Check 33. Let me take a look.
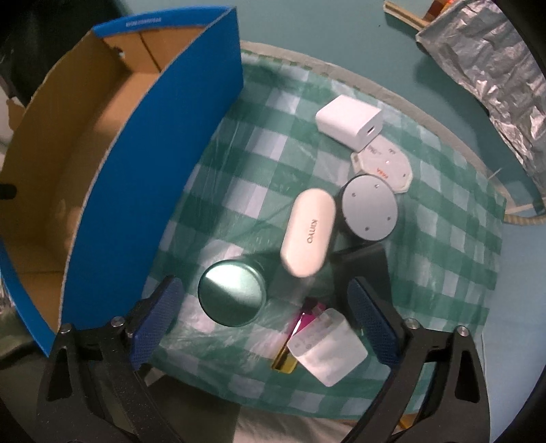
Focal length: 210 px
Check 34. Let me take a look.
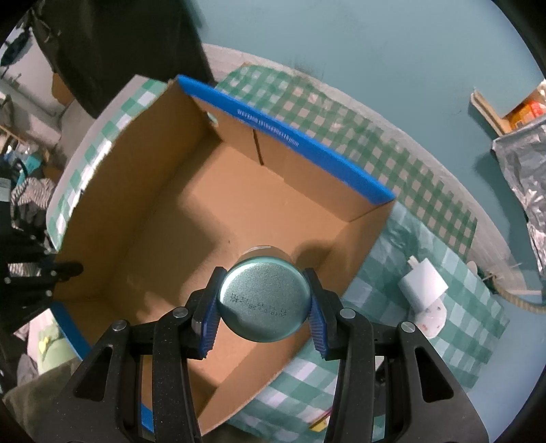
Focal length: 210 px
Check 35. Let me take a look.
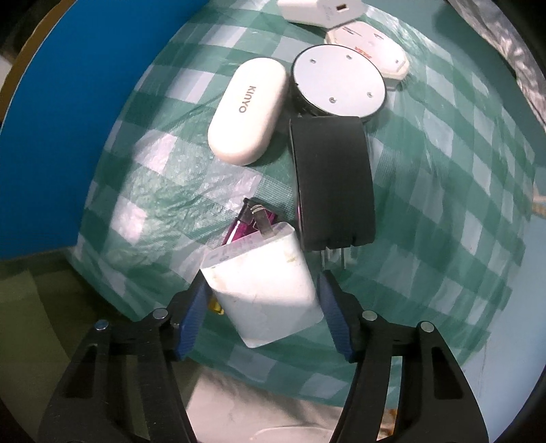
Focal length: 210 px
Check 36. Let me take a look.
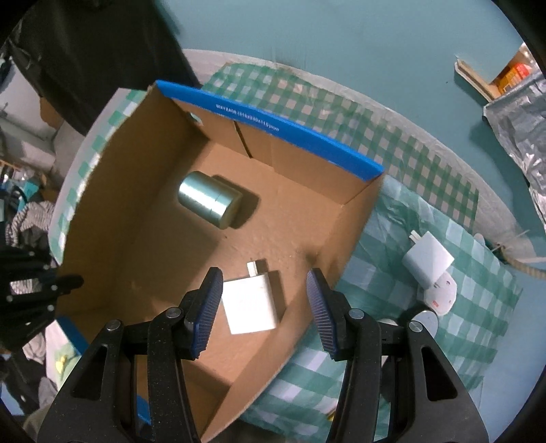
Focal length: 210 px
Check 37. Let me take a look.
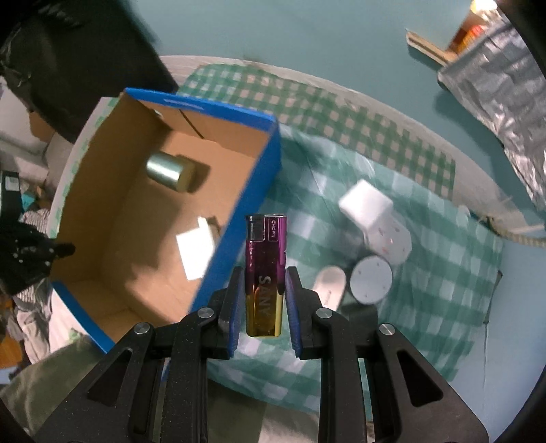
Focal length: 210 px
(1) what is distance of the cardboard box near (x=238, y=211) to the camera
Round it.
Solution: 18 centimetres
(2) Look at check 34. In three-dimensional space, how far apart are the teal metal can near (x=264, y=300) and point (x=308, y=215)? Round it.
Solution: 16 centimetres
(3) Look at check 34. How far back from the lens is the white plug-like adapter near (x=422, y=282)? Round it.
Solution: 18 centimetres
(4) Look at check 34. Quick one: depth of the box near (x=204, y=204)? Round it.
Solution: 25 centimetres
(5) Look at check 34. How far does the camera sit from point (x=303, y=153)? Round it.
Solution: 16 centimetres
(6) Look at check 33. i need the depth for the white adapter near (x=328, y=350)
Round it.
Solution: 14 centimetres
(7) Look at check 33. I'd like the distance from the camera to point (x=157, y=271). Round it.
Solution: 18 centimetres
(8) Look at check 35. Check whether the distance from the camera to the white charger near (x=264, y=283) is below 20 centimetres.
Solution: yes
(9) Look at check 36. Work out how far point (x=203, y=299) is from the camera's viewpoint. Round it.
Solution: 9 centimetres
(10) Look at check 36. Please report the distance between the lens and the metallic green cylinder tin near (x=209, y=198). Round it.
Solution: 20 centimetres
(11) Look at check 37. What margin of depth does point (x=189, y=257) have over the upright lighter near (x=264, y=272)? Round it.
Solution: 13 centimetres
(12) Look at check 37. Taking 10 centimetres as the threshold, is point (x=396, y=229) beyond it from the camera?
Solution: yes
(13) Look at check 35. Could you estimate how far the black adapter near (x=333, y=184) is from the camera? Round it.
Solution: 9 centimetres
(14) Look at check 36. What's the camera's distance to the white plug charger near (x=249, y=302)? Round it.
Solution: 20 centimetres
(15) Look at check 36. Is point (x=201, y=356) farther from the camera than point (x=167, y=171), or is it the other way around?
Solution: point (x=167, y=171)
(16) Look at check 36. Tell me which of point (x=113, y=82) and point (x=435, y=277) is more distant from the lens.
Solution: point (x=113, y=82)
